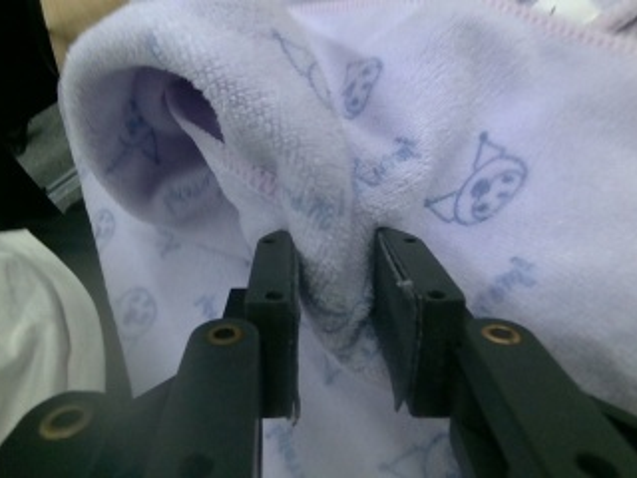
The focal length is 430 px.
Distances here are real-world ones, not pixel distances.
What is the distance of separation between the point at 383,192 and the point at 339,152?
17 millimetres

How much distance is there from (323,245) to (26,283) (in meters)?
0.242

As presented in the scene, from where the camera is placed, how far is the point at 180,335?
0.518 feet

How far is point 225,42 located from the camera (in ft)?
0.326

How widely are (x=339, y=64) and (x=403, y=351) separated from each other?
119 millimetres

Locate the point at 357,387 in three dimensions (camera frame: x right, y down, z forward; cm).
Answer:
(0.9, 3.6, 10.6)

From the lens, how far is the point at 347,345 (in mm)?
103

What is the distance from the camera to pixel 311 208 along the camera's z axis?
0.103 m

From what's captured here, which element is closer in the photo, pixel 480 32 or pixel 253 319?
pixel 253 319

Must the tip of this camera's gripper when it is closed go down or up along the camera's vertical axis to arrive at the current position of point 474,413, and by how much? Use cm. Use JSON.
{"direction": "down", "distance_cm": 2.0}

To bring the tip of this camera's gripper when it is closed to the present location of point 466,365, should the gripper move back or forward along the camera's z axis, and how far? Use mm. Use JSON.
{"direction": "back", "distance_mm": 42}

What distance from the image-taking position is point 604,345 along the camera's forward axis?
0.302ft

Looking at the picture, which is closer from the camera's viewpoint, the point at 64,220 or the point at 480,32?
the point at 480,32

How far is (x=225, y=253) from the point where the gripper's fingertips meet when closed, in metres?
0.061

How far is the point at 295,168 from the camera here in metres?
0.101

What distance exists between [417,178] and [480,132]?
2.6cm

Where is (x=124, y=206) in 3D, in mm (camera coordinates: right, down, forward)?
(-74, -13, 161)

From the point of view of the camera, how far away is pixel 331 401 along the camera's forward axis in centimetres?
11.0

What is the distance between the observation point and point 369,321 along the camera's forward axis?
0.347ft

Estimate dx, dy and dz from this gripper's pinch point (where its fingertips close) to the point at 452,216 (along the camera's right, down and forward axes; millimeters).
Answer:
(33, -15, 5)

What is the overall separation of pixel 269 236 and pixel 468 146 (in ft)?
0.207

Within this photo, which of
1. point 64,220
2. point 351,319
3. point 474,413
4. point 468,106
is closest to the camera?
point 474,413

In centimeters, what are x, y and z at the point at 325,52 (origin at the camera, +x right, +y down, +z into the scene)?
(0.2, -7.3, 16.8)

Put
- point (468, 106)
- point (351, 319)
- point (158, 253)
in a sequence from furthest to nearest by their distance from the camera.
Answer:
point (158, 253), point (468, 106), point (351, 319)

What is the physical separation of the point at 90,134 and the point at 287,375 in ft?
0.335

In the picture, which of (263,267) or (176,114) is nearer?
(263,267)

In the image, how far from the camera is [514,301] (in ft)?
0.325
